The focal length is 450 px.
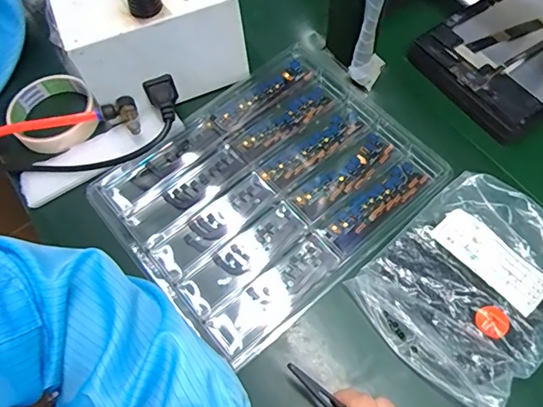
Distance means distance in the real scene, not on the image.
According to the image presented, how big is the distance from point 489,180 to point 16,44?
1.668ft

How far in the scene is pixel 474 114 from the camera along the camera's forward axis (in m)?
0.445

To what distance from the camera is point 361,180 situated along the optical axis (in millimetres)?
422

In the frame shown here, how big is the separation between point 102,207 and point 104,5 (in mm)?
182

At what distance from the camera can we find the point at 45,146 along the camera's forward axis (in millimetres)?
455

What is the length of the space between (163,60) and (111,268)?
0.208 meters

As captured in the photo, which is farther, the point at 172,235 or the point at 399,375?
the point at 172,235

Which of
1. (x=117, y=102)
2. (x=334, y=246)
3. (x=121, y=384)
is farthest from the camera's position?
(x=117, y=102)

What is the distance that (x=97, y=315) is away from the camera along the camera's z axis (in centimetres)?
32.1

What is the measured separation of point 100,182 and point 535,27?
0.495 m

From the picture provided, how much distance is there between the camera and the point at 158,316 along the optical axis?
12.82 inches

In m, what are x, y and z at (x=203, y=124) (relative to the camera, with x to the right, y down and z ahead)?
(-0.069, -0.080, 0.460)

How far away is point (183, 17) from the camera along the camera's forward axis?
15.82 inches

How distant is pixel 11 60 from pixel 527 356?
1.905 ft

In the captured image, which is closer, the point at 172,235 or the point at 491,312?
the point at 491,312

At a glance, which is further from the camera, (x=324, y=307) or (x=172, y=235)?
(x=172, y=235)

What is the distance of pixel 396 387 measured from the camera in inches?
13.41

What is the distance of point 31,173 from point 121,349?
231 millimetres

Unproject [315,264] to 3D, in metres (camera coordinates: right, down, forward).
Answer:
(0.038, 0.053, 0.383)

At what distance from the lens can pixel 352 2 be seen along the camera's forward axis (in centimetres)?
41.8

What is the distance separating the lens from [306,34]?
0.516 metres

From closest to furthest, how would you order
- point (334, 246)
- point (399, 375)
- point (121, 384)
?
point (121, 384)
point (399, 375)
point (334, 246)

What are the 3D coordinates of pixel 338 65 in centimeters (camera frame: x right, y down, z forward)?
(7.4, -15.2, 49.0)
